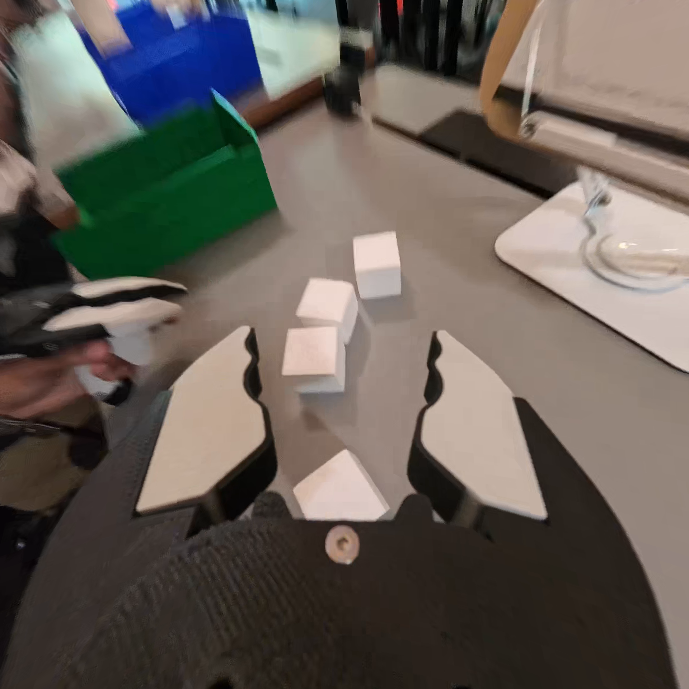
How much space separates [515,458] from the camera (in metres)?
0.071

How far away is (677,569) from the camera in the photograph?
0.189m

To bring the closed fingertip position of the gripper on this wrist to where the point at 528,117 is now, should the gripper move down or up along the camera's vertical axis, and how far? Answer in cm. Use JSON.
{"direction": "up", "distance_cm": 15.9}

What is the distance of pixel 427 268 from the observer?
1.133 ft

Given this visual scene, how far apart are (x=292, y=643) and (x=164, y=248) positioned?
490mm

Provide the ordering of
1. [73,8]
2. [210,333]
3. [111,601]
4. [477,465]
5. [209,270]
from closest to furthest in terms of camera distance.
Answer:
[111,601]
[477,465]
[210,333]
[209,270]
[73,8]

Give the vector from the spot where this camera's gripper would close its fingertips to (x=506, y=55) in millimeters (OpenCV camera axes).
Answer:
(126, -217, 79)

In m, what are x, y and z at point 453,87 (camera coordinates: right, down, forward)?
(0.203, -0.479, 0.539)

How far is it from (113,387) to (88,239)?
0.201 m

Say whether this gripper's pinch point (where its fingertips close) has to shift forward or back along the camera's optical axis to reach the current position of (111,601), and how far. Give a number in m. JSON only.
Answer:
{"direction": "back", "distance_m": 0.100}

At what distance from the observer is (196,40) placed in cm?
52.4

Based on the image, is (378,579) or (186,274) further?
(186,274)

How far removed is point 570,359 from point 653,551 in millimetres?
143

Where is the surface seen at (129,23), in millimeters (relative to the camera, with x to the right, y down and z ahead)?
(-632, -942, 847)

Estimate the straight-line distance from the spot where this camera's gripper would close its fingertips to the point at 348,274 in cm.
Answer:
23.3

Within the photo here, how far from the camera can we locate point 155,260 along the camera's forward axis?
42.6cm

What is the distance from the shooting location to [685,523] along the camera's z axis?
198 mm

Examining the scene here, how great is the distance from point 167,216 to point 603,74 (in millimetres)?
450

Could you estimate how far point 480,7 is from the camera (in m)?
1.307

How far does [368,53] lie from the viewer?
2.066 ft

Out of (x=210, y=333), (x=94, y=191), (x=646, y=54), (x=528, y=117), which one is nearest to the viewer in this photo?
(x=646, y=54)

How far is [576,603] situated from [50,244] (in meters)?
1.127

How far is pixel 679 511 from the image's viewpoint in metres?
0.202

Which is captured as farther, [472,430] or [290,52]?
[290,52]

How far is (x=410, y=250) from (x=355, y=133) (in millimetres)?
317

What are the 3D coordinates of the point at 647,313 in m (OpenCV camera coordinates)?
(0.280, -0.029, 0.266)

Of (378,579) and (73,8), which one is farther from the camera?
(73,8)
